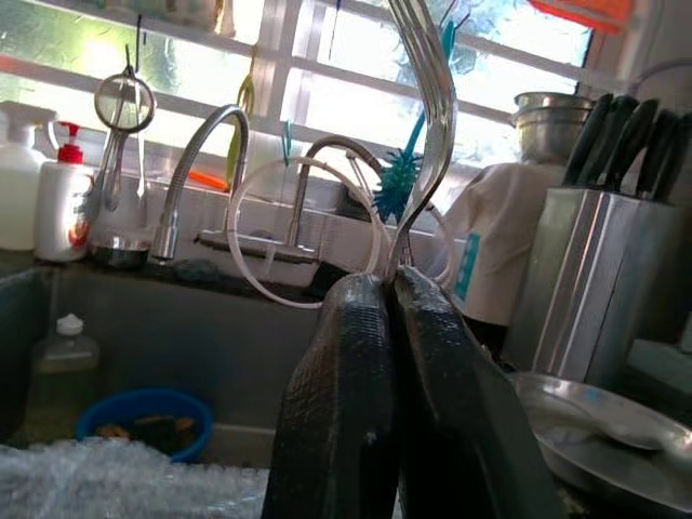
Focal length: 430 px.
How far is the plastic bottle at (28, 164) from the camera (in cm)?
59.1
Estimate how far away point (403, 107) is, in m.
0.732
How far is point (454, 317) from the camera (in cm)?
7.3
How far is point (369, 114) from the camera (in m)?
0.725
